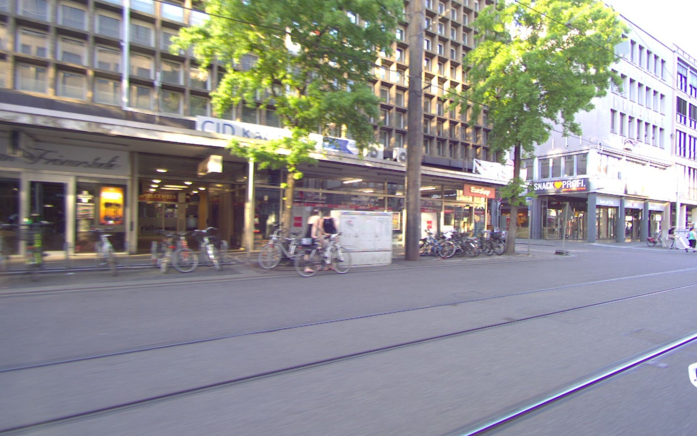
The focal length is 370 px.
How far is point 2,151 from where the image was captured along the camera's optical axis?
10517 mm

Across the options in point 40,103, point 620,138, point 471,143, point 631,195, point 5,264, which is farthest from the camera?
point 631,195

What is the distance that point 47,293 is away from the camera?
647cm

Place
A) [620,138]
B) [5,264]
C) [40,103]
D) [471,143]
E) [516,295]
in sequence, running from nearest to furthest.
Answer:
[516,295]
[5,264]
[40,103]
[471,143]
[620,138]

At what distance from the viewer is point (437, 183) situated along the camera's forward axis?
21.4 m

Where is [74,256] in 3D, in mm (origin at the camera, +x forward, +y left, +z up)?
(10953, 8157, -1101)

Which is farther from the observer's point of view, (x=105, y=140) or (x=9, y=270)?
(x=105, y=140)

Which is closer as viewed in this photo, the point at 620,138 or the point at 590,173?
the point at 590,173

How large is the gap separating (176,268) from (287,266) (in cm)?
273

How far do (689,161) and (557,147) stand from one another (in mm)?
22312

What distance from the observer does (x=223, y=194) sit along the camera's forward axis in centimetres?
1811

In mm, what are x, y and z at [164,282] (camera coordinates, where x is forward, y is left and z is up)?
(7693, 3851, -1300)

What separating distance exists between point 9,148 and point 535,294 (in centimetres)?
1290

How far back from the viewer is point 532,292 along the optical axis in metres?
7.93

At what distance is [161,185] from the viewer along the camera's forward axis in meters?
27.4

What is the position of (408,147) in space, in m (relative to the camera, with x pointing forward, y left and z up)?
(12.83, -2.12, 2.37)

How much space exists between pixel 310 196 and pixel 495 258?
807cm

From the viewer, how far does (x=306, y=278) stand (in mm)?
8615

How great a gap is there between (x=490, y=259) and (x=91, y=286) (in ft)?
39.2

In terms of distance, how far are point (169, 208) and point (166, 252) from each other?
900 inches

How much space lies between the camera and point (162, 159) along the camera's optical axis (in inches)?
574

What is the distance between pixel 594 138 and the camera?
29.0 meters
